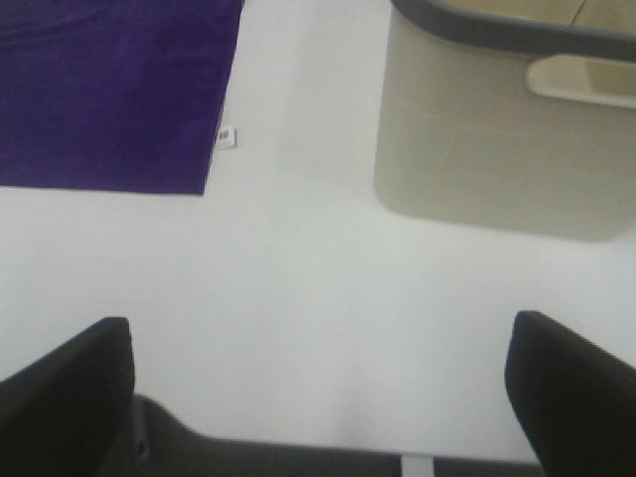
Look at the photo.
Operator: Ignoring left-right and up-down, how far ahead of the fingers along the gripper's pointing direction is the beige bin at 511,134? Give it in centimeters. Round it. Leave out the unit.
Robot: 19
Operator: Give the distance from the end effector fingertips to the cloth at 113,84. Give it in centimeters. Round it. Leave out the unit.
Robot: 44
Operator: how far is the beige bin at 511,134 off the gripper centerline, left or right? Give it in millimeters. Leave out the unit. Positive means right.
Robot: +118
